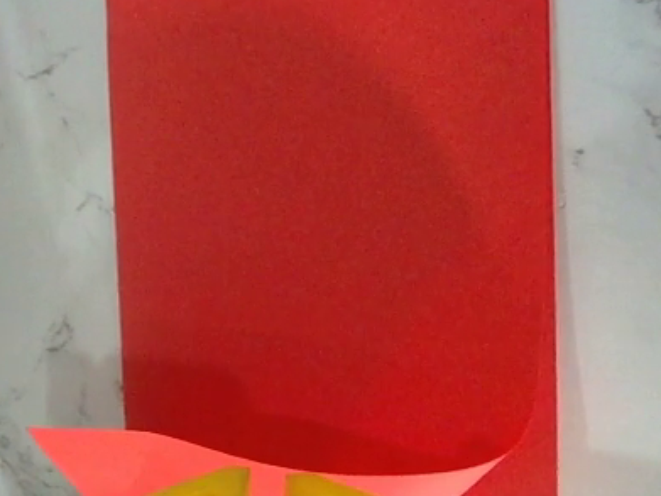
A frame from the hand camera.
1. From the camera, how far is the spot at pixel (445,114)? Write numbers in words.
Eleven centimetres.
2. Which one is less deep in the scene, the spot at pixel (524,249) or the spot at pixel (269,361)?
The spot at pixel (524,249).
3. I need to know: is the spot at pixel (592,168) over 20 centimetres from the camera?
Nope.
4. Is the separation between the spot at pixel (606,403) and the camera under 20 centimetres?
Yep.
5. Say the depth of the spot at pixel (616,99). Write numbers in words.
Ten centimetres.
